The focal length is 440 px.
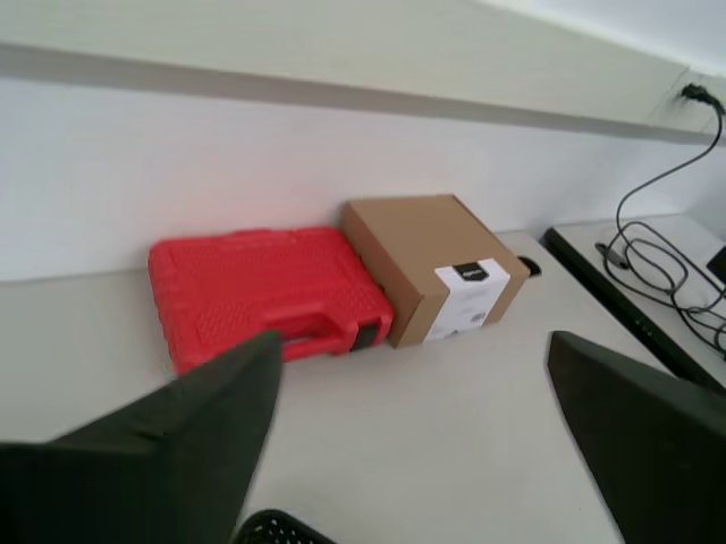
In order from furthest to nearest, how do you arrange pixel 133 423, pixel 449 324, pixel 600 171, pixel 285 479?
pixel 600 171 → pixel 449 324 → pixel 285 479 → pixel 133 423

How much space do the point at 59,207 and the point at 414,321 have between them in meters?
0.42

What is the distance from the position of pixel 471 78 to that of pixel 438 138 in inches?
4.63

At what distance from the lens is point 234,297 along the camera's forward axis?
513 mm

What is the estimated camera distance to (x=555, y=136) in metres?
0.79

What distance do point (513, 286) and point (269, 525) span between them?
18.23 inches

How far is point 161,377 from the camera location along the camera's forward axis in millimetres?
476

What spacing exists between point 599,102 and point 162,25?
2.107ft

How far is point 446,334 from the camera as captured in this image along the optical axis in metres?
0.65

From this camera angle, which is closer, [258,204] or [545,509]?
[545,509]

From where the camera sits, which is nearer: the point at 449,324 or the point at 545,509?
the point at 545,509

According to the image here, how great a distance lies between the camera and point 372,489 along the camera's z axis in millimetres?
457

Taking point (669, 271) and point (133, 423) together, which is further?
point (669, 271)

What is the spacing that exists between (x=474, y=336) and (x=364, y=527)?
335 mm

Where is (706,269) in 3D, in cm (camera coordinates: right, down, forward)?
(84.4, -1.0, 111.3)

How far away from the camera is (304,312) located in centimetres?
53.3

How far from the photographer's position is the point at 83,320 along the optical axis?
50.0 cm

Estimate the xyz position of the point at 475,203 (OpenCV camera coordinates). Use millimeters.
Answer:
(188, -129, 819)

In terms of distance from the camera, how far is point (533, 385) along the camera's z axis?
638mm

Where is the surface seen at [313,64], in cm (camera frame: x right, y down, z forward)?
(-6.1, -21.1, 44.4)

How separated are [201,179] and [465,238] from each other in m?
0.38

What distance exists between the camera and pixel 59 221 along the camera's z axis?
480 mm

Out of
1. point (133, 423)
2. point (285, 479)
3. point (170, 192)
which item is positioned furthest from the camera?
point (170, 192)
